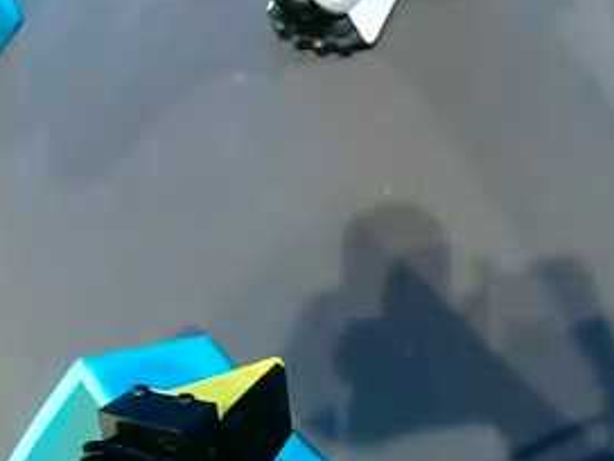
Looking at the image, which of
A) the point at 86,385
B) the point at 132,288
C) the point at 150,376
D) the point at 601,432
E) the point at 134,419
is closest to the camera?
the point at 134,419

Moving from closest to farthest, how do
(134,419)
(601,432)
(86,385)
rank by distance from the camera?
1. (134,419)
2. (86,385)
3. (601,432)

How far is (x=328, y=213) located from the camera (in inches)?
13.16

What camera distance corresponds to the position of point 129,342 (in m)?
0.364

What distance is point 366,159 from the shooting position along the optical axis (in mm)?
331

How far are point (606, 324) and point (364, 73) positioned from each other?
0.254 m

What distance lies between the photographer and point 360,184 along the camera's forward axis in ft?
1.085

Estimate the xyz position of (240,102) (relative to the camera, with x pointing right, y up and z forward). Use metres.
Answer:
(-0.055, 0.095, 0.360)

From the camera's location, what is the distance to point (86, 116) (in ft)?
1.304

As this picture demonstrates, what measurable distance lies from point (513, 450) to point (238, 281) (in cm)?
22.8

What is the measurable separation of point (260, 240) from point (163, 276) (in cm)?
8.7

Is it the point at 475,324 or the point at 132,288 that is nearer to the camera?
the point at 475,324

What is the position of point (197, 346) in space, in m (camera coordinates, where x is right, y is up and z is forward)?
(-0.080, -0.080, 0.325)

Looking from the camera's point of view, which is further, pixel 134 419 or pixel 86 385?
pixel 86 385

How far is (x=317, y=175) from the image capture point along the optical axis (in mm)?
339

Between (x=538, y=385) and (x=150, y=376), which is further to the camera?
(x=538, y=385)

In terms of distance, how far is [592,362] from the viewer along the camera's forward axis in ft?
0.918

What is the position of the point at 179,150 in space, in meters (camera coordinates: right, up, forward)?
(-0.104, 0.060, 0.368)

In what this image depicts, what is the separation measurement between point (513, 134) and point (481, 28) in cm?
8.9

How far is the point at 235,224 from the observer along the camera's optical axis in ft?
1.148

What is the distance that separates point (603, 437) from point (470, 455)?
9.8 centimetres

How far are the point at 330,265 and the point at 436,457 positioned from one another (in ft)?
0.506

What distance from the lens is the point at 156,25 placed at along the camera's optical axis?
15.36 inches
